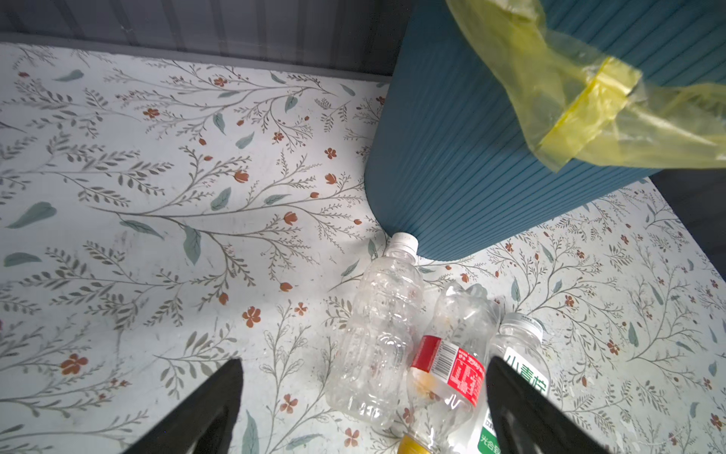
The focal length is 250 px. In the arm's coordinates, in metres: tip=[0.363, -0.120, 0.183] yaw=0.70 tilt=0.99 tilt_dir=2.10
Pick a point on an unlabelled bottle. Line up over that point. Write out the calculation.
Unlabelled bottle: pixel (377, 333)
Going straight down, the gripper lands at: (315, 377)
Error right in the picture ≈ 0.044 m
Error up in the picture ≈ 0.029 m
Picture right, in the arm's axes = (cos(yaw), sin(yaw)) = (cos(0.70), sin(0.70)) = (0.765, 0.644)
Picture up, in the arm's axes = (-sin(yaw), cos(yaw)) = (-0.644, 0.765)
Move = error right * picture right + error up * picture up = 0.044 * (0.765, 0.644) + 0.029 * (-0.644, 0.765) = (0.015, 0.051) m
Target = tip + move = (0.363, -0.120) + (0.015, 0.051) = (0.378, -0.069) m
Length of the move = sqrt(0.015^2 + 0.051^2) = 0.053 m
Lined up to begin with (within 0.02 m)? 0.053 >= 0.02, so no
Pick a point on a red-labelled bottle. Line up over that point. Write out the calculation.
Red-labelled bottle: pixel (447, 366)
Going straight down, the gripper lands at: (315, 377)
Error right in the picture ≈ 0.106 m
Error up in the picture ≈ 0.006 m
Picture right, in the arm's axes = (cos(yaw), sin(yaw)) = (cos(0.70), sin(0.70)) = (0.765, 0.644)
Picture up, in the arm's axes = (-sin(yaw), cos(yaw)) = (-0.644, 0.765)
Move = error right * picture right + error up * picture up = 0.106 * (0.765, 0.644) + 0.006 * (-0.644, 0.765) = (0.077, 0.073) m
Target = tip + move = (0.363, -0.120) + (0.077, 0.073) = (0.440, -0.047) m
Length of the move = sqrt(0.077^2 + 0.073^2) = 0.106 m
Lined up to begin with (within 0.02 m)? 0.106 >= 0.02, so no
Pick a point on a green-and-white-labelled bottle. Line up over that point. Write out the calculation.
Green-and-white-labelled bottle: pixel (522, 354)
Going straight down, the gripper lands at: (315, 377)
Error right in the picture ≈ 0.208 m
Error up in the picture ≈ 0.016 m
Picture right, in the arm's axes = (cos(yaw), sin(yaw)) = (cos(0.70), sin(0.70)) = (0.765, 0.644)
Picture up, in the arm's axes = (-sin(yaw), cos(yaw)) = (-0.644, 0.765)
Move = error right * picture right + error up * picture up = 0.208 * (0.765, 0.644) + 0.016 * (-0.644, 0.765) = (0.149, 0.146) m
Target = tip + move = (0.363, -0.120) + (0.149, 0.146) = (0.512, 0.026) m
Length of the move = sqrt(0.149^2 + 0.146^2) = 0.209 m
Lined up to begin with (within 0.02 m)? 0.209 >= 0.02, so no
